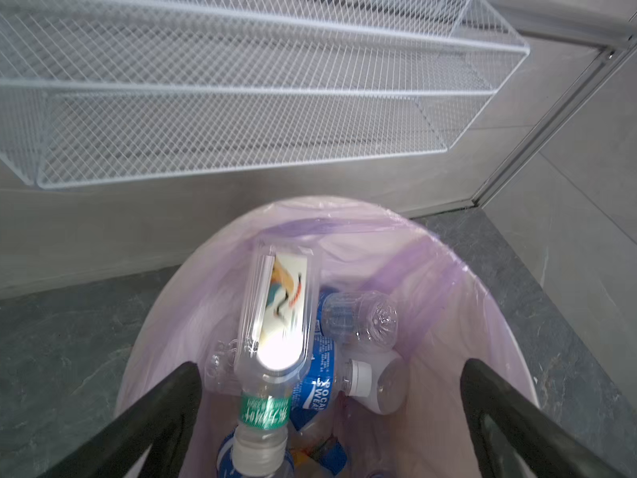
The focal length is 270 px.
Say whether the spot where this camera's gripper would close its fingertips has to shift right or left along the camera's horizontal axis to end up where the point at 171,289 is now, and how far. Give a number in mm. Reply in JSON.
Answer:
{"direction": "left", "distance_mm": 96}

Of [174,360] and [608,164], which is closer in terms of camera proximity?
[174,360]

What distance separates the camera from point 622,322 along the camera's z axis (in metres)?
0.542

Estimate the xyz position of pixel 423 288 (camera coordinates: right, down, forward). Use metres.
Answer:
(0.108, 0.047, 0.270)

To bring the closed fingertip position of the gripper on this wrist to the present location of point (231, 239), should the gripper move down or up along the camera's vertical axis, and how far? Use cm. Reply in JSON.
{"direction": "up", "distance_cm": 4.7}

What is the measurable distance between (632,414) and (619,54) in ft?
2.101

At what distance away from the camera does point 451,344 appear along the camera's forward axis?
257 millimetres

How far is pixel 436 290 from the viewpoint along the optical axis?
25.8 cm

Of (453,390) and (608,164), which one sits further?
(608,164)

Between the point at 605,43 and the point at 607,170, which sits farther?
the point at 607,170

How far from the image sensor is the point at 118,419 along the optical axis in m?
0.073

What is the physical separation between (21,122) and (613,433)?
910 millimetres

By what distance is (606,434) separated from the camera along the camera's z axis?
18.72 inches

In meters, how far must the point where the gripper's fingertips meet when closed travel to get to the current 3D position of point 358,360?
0.198

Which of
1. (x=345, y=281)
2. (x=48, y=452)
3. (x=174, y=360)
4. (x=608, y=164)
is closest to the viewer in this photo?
(x=174, y=360)

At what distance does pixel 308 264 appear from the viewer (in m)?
0.256

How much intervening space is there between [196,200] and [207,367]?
10.05 inches

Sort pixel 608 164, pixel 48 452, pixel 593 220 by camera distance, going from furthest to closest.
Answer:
pixel 593 220, pixel 608 164, pixel 48 452

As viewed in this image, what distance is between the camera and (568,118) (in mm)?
549

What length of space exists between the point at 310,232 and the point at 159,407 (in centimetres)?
19.4

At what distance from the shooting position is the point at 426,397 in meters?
0.281

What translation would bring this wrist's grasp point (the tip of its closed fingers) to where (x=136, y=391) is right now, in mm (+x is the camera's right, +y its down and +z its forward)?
(-102, 30, 57)

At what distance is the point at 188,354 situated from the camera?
0.716 ft

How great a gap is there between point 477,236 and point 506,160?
0.642ft

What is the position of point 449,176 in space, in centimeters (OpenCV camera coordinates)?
(32.3, -14.4, 63.5)

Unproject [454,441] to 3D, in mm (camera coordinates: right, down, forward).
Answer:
(120, 166, 237)

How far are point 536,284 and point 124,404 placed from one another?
80.0 cm
